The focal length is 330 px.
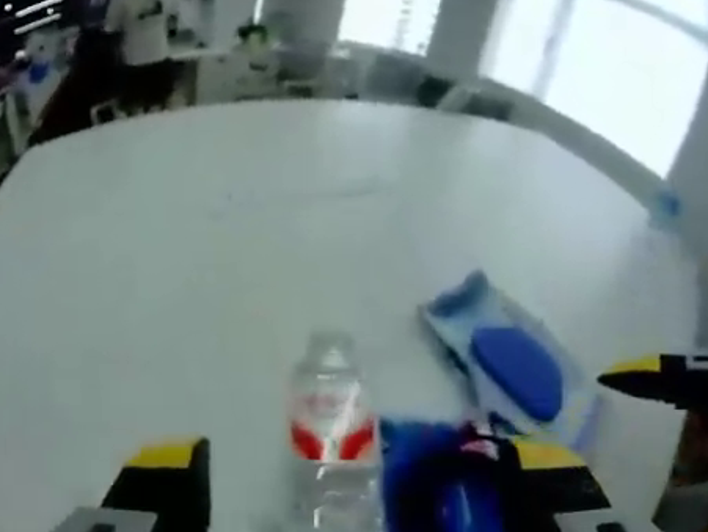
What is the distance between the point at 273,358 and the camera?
0.244 metres

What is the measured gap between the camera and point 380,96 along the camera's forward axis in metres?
2.443

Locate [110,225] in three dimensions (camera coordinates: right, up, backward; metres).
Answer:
(-0.300, 0.059, -0.332)

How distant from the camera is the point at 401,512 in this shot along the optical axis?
5.85 inches

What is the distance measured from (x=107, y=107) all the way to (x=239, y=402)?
2414 millimetres

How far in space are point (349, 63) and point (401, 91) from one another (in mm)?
506

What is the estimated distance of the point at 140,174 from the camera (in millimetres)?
437

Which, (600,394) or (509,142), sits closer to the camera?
(600,394)

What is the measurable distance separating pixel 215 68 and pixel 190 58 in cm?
25.4

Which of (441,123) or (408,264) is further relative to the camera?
(441,123)

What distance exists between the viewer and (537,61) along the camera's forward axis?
1.912 metres

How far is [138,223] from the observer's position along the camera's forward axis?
343 mm

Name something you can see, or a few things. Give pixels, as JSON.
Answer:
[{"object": "clear water bottle", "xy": [332, 459]}]

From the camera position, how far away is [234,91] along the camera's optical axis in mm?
2578

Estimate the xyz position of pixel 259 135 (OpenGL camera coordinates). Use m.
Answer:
(-0.187, 0.266, -0.620)

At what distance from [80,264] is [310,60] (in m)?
2.828

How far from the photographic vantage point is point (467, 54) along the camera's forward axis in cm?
238.5

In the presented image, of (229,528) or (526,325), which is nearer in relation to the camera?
(229,528)
